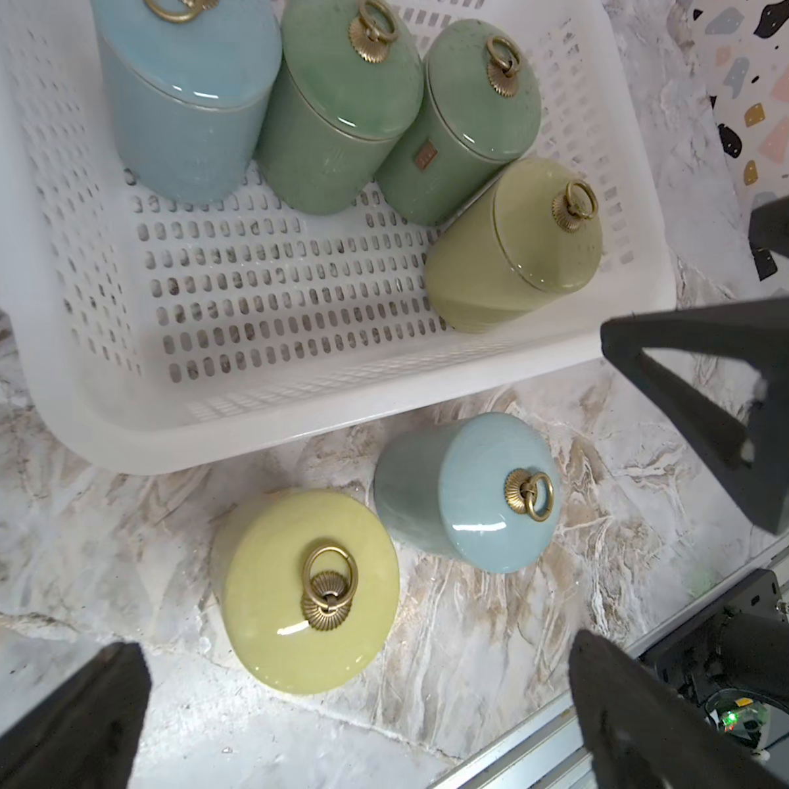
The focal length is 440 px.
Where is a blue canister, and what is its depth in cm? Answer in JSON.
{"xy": [469, 494], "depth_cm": 21.9}
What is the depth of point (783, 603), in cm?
43.1
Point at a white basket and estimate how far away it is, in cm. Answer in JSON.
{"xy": [219, 330], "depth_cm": 26.4}
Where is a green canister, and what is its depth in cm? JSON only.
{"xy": [473, 129], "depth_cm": 24.6}
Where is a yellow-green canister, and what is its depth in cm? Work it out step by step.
Location: (517, 253)
Edges: (469, 206), (561, 295)
Span in pixels = √((561 - 469)² + (295 - 206)²) = 128 px
Actual span ≈ 7.4 cm
Distance = focal length × actual span / span in pixels = 440 × 7.4 / 128 = 25.4 cm
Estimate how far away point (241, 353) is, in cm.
26.8
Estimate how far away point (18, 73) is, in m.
0.164
